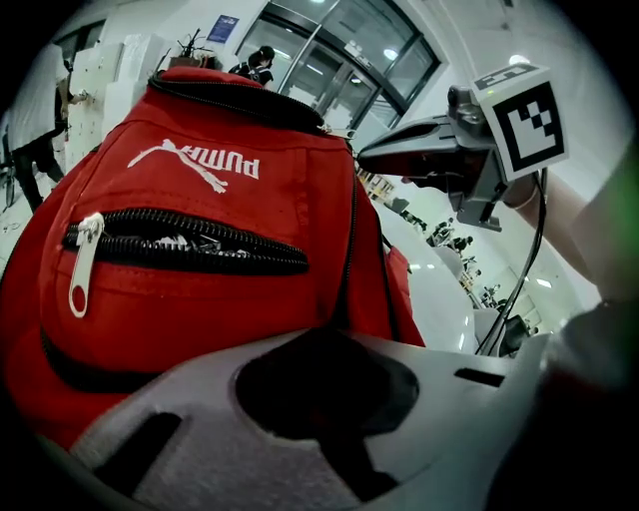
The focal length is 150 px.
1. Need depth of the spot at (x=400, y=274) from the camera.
about 25.7 cm
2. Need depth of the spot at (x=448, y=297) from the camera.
about 37.4 cm
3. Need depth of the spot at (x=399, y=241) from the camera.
about 47.1 cm
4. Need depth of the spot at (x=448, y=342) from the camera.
about 22.1 cm
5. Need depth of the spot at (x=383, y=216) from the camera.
about 60.0 cm
